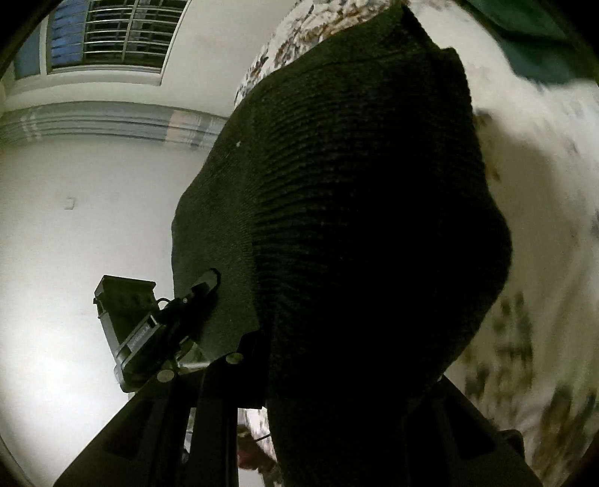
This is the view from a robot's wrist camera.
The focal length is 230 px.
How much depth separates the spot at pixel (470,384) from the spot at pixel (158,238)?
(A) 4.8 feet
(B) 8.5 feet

A

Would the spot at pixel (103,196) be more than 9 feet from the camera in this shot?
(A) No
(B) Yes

A

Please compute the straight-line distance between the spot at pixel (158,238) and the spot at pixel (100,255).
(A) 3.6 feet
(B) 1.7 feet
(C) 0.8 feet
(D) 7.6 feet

B

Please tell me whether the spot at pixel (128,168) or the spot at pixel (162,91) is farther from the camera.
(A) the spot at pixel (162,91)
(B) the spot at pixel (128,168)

B

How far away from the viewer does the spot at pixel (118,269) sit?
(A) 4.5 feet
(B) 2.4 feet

A

